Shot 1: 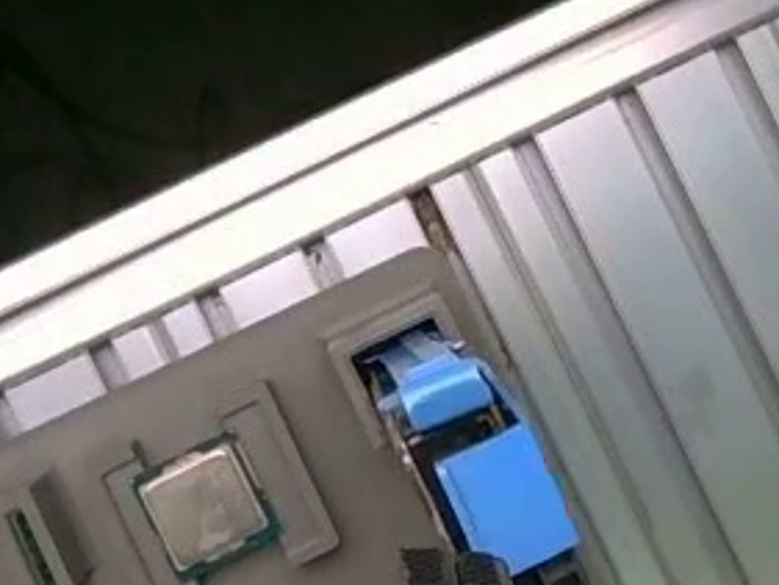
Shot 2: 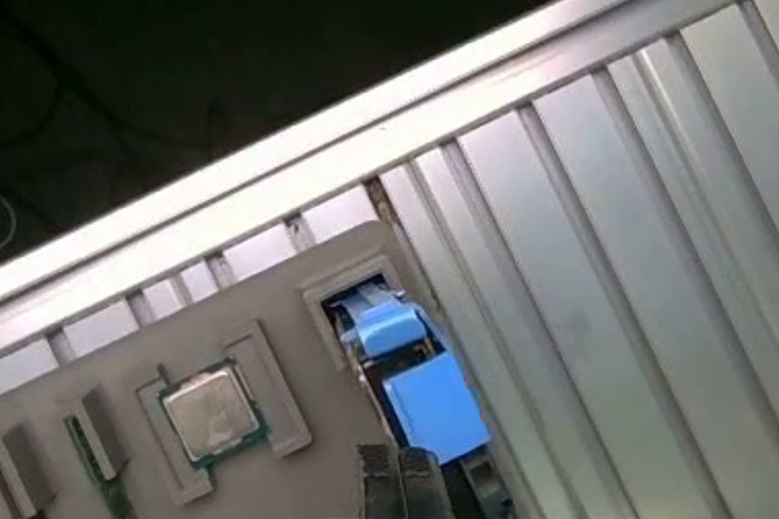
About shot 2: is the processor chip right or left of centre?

Left.

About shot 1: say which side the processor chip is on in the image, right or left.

Left.

